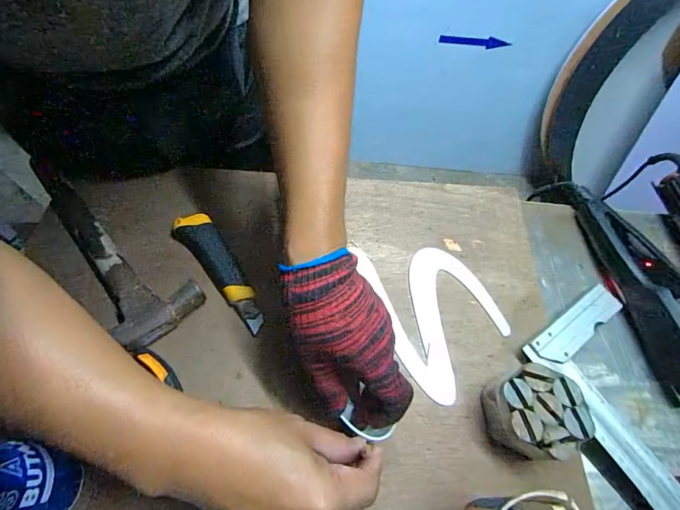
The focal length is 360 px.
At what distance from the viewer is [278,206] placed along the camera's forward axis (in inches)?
17.67

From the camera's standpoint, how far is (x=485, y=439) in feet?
1.135

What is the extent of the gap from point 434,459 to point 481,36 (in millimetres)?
1288

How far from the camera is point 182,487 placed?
214 mm

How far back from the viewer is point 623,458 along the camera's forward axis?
343 mm

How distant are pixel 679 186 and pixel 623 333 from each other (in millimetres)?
227

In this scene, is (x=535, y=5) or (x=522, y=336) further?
(x=535, y=5)

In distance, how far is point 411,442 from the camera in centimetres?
34.0

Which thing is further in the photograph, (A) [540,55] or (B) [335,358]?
(A) [540,55]

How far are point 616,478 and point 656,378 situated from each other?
12.8 cm

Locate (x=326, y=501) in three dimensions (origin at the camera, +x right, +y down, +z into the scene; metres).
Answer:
(-0.008, 0.144, 0.212)

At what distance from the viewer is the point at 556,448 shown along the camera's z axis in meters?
0.305

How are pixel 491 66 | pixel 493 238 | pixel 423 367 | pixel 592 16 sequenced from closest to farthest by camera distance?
pixel 423 367 → pixel 493 238 → pixel 592 16 → pixel 491 66

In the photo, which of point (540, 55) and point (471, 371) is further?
point (540, 55)

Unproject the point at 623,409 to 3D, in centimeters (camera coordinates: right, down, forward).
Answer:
(28.9, 15.7, 38.2)

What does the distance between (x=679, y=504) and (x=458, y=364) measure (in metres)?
0.212

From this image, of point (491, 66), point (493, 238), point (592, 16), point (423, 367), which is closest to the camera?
point (423, 367)

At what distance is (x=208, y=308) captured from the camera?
0.382 meters

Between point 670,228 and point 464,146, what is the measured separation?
3.143ft

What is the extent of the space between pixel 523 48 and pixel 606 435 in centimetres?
117.2

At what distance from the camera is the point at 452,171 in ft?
4.806

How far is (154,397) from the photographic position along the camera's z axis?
22.1 cm

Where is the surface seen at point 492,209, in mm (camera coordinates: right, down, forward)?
(197, -60, 472)
